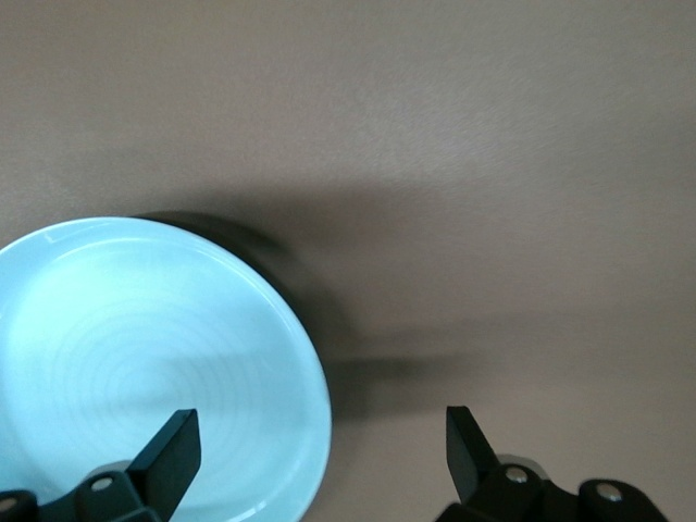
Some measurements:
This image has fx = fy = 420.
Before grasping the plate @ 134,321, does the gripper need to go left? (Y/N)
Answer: Y.
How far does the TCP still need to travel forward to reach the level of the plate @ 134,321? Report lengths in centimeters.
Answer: 4.6 cm.
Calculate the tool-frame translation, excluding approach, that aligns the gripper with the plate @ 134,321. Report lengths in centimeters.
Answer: 9.5 cm to the left; 2.6 cm up.
